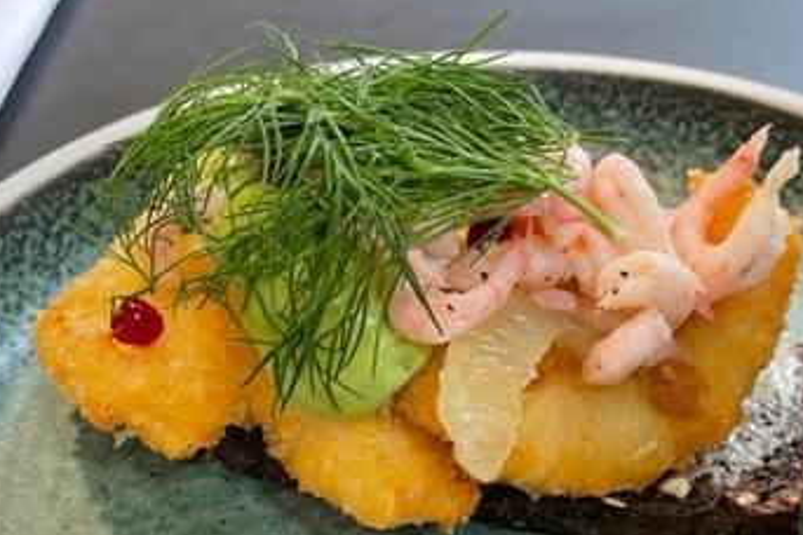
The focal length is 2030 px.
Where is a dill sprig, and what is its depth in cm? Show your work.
Position in the image: (334, 184)
Edge pixels: (123, 240), (564, 123)
Size in the image = sqrt((564 - 123)^2 + (240 - 123)^2) = 456 px
Actual size ≈ 8.1 cm
Distance = focal length * actual size / size in the image = 2030 * 8.1 / 456 = 36.1 cm
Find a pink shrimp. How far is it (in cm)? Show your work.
Position in the image: (747, 238)
Edge pixels: (707, 296), (799, 151)
Size in the image = sqrt((799 - 707)^2 + (296 - 151)^2) = 172 px
Actual size ≈ 3.0 cm
Distance = focal length * actual size / size in the image = 2030 * 3.0 / 172 = 35.4 cm
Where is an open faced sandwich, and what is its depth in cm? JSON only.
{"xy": [449, 313], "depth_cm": 34.9}
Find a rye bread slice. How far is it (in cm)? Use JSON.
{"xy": [679, 503], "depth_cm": 36.4}
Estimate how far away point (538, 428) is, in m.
0.360
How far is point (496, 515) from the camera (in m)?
0.372
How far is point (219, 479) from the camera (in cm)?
38.3
